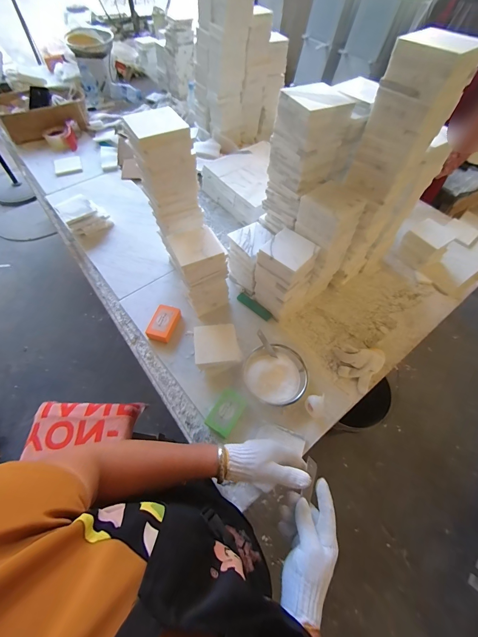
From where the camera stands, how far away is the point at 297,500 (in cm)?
44.4

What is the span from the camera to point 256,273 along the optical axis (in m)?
0.678

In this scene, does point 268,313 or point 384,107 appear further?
point 268,313

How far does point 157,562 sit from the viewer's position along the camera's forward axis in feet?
0.700

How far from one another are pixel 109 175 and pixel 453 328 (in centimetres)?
231.0

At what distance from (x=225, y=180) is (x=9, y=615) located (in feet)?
3.379

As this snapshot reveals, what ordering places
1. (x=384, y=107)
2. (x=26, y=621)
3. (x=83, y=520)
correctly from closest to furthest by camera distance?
1. (x=26, y=621)
2. (x=83, y=520)
3. (x=384, y=107)

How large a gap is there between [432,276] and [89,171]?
51.89 inches

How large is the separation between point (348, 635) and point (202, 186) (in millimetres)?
1748

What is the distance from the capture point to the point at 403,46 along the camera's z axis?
41.0cm

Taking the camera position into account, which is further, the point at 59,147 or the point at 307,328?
the point at 59,147

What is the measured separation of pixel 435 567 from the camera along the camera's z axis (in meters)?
1.085

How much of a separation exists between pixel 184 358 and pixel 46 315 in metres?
1.359

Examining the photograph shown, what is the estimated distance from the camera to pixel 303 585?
0.368 meters

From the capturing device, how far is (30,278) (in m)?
1.688

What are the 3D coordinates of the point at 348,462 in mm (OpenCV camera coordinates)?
(517, 677, 1269)

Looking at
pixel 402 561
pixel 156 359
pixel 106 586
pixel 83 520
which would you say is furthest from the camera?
pixel 402 561

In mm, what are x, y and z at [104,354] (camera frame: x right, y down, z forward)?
(-770, 205, 1543)

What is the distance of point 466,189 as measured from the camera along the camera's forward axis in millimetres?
1221

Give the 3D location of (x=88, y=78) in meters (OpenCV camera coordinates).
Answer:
(-0.718, -1.142, 1.286)

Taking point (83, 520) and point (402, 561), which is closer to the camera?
point (83, 520)

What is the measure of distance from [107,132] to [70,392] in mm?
1271

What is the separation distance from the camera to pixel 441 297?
0.825 metres
